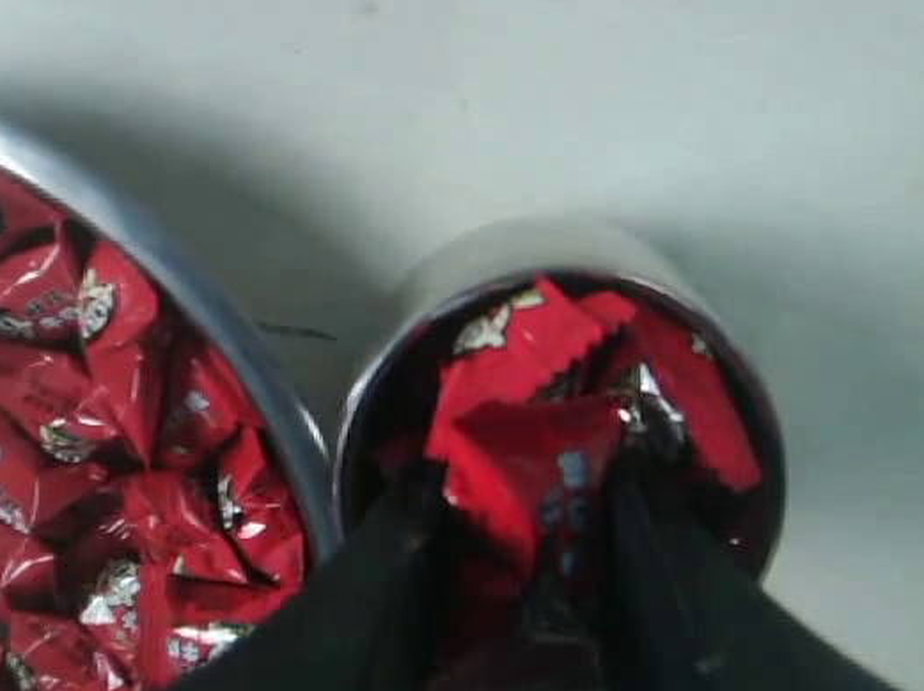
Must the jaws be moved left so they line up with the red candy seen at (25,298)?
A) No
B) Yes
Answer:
B
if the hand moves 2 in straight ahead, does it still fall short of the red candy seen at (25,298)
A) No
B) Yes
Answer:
B
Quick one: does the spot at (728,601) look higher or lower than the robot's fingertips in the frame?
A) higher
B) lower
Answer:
B
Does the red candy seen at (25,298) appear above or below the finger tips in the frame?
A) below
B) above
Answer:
B
